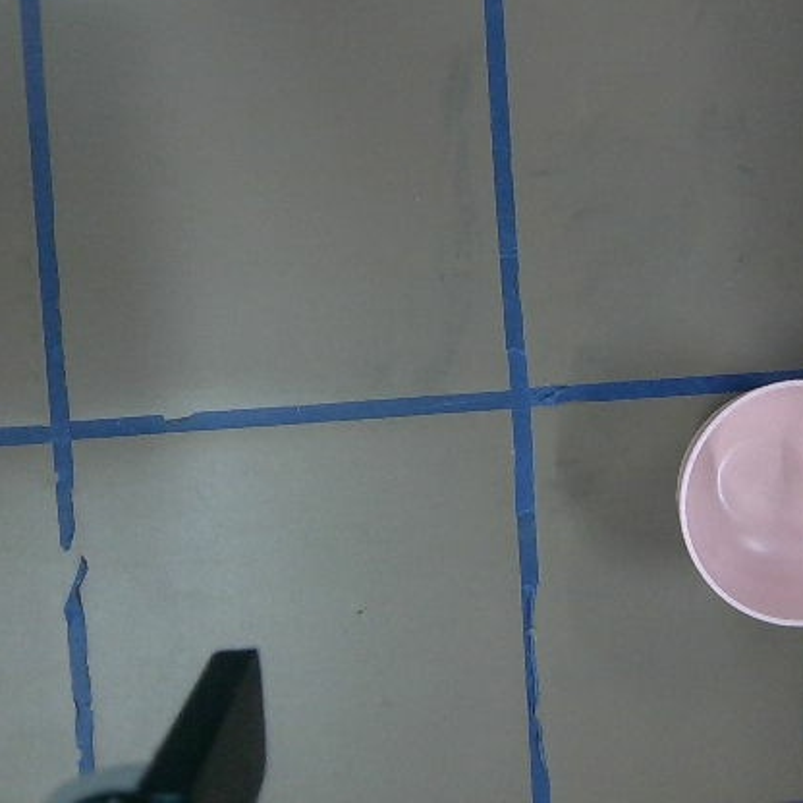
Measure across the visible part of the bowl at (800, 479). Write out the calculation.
Physical size ≈ 12.1 cm
Edge pixels: (801, 381), (801, 626)
Apparent size = 626 - 381 = 245 px
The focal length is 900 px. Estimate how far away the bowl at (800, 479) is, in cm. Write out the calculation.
Distance from the camera = focal length · physical size / apparent size = 900 · 12.1 / 245 = 44.4 cm
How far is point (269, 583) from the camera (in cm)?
47.6
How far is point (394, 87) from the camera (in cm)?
46.6
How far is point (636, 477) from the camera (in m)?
0.479
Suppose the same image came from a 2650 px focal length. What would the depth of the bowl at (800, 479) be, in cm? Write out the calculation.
Distance from the camera = focal length · physical size / apparent size = 2650 · 12.1 / 245 = 130.9 cm
